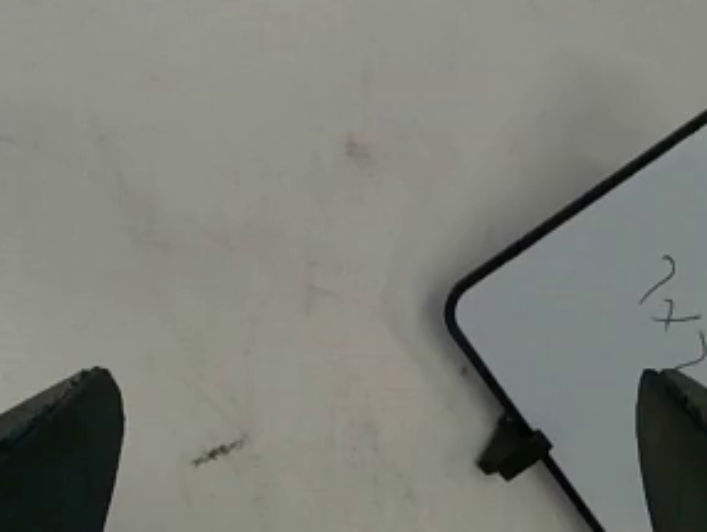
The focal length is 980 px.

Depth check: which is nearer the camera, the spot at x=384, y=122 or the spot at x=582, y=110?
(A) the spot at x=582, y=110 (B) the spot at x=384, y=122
B
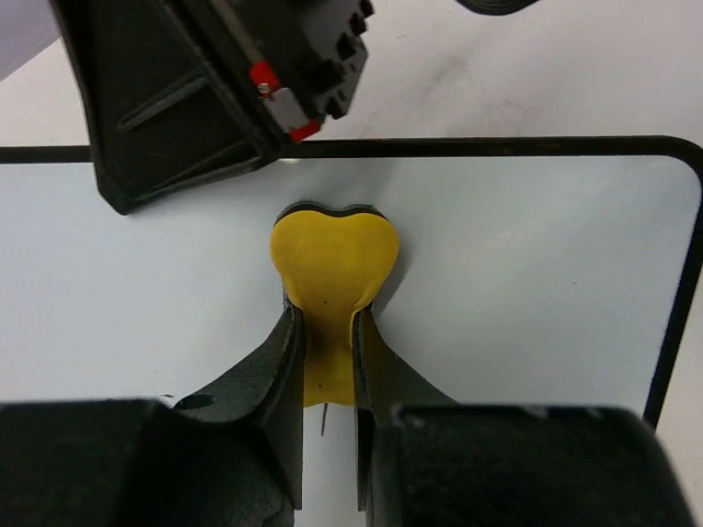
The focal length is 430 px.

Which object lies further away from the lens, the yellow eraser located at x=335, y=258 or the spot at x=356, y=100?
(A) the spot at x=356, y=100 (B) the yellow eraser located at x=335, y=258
A
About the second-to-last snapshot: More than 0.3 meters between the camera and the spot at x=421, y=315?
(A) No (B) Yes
B
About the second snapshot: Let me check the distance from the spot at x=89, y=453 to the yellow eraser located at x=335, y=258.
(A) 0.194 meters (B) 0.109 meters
B
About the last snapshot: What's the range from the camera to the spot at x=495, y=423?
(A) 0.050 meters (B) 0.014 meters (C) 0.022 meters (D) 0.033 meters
D
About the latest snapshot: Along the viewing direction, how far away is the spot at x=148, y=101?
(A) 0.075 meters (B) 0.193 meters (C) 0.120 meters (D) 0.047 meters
C
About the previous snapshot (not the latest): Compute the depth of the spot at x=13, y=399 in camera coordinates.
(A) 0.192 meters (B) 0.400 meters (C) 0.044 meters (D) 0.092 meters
B
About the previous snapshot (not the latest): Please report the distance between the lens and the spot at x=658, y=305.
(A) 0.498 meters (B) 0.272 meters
A
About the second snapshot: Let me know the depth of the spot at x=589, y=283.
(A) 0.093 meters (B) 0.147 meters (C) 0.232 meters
B
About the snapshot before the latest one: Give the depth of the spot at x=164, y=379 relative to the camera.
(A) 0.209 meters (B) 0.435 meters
B
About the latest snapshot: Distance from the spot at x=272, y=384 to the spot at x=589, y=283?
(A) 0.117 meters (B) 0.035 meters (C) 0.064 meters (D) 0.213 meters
A
